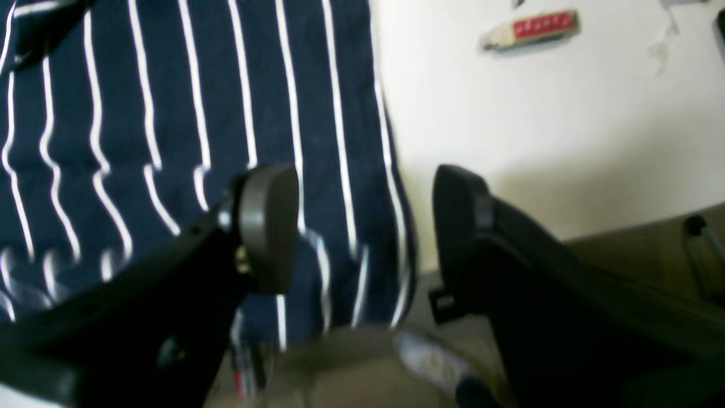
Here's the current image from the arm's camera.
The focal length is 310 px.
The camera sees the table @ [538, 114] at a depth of 8.0 inches.
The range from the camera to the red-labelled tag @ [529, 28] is 7.3 inches.
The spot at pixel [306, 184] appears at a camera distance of 7.9 inches.
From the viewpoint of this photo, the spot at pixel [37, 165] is 7.8 inches away.
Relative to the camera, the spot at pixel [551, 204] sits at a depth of 8.3 inches.
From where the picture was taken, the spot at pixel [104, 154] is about 7.9 inches away.
